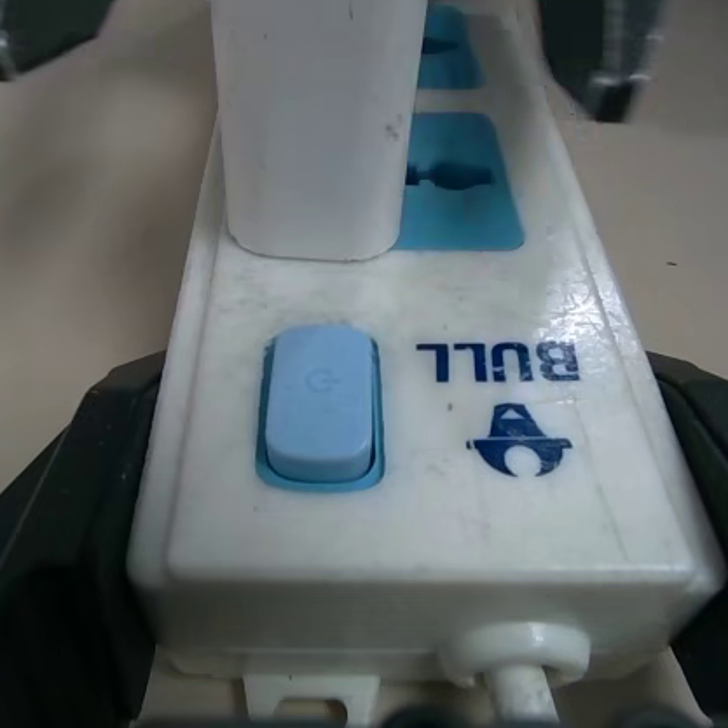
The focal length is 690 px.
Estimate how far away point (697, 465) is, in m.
0.072
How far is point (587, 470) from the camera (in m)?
0.069
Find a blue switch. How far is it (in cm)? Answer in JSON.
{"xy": [320, 418], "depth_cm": 6.9}
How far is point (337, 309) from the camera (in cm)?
8.3
